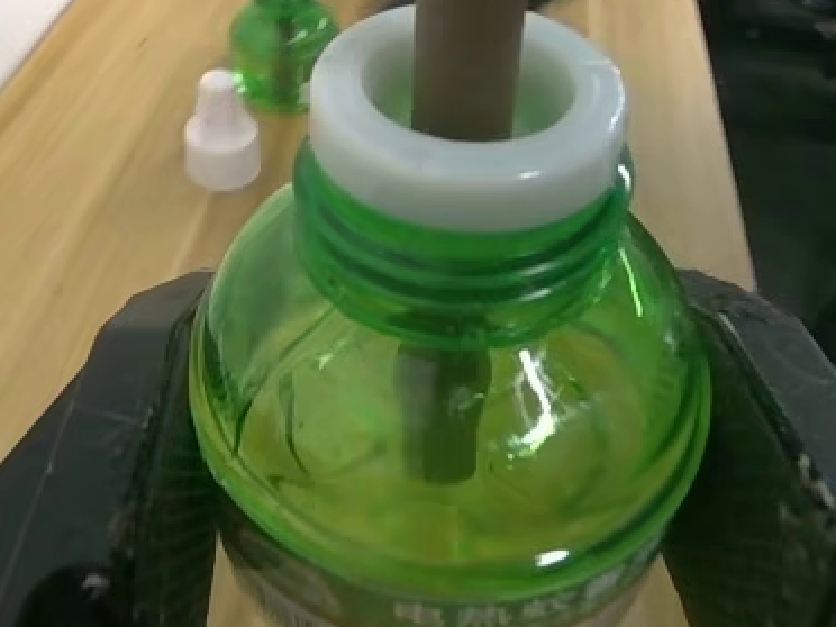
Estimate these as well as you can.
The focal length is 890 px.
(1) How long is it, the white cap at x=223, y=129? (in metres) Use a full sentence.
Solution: Taking its longest dimension, the white cap at x=223, y=129 measures about 0.042 metres.
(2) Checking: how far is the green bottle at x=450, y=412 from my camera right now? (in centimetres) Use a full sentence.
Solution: The depth of the green bottle at x=450, y=412 is 6.5 centimetres.
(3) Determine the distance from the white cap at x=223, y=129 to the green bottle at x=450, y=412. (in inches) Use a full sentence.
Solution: In the real scene, the white cap at x=223, y=129 and the green bottle at x=450, y=412 are separated by 9.3 inches, point to point.
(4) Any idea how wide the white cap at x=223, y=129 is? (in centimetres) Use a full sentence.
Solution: The breadth of the white cap at x=223, y=129 is about 2.5 centimetres.
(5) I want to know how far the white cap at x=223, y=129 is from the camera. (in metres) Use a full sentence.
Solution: In this image, the depth of the white cap at x=223, y=129 is roughly 0.291 metres.
